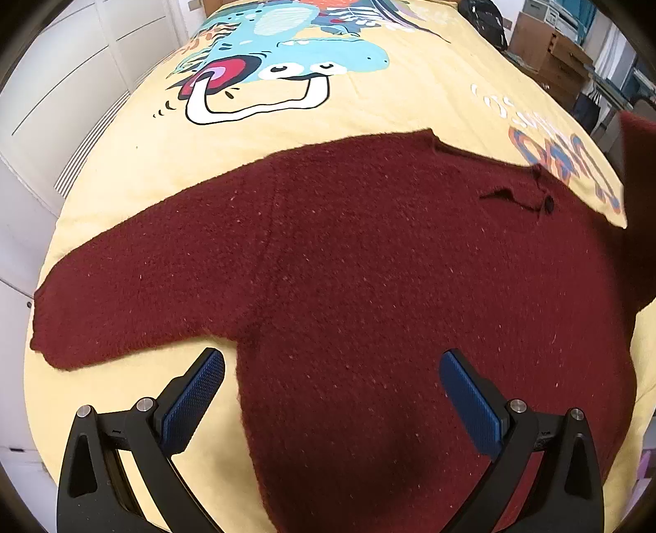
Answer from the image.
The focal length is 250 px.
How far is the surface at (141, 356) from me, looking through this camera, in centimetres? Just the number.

17.6

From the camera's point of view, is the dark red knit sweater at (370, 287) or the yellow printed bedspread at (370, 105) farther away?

yellow printed bedspread

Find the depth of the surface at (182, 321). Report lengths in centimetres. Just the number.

17.5

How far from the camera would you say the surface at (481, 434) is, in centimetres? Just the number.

5.9

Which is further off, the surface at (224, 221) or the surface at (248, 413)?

surface at (224, 221)

